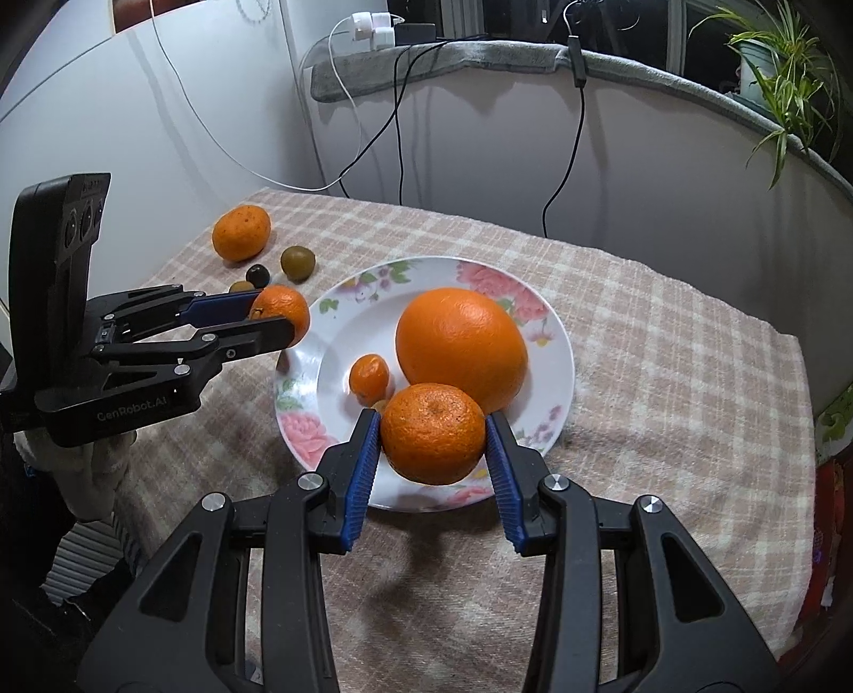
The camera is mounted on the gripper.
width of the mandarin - 3.6 cm
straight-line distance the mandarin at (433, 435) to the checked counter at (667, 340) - 22.0 cm
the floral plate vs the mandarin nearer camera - the mandarin
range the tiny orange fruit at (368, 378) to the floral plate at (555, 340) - 11.4 cm
